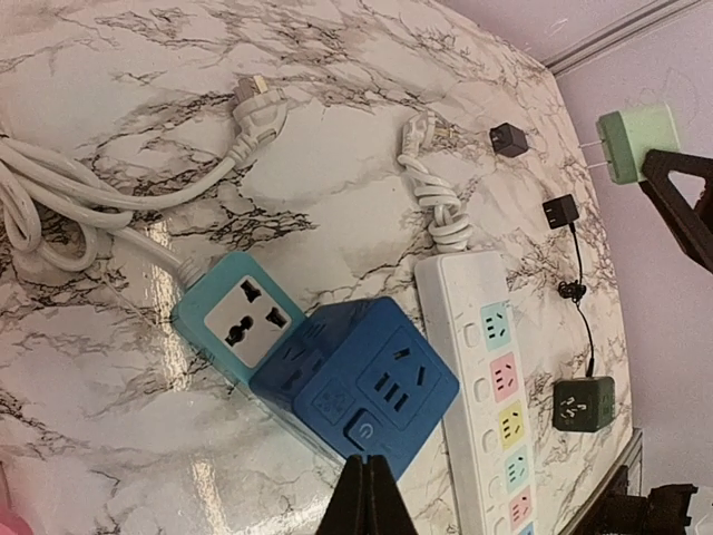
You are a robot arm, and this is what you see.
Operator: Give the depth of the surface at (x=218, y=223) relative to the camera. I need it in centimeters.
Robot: I'd say 20.6 centimeters.
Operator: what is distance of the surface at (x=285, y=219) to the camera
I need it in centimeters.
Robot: 23.1 centimeters or so.
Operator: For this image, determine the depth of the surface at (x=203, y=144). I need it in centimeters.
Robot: Maybe 20.8 centimeters.
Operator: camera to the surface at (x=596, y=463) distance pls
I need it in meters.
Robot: About 0.420 meters.
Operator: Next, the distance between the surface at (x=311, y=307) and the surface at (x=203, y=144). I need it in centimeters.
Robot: Approximately 12.2 centimeters.
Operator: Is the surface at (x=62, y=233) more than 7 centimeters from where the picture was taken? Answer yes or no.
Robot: yes
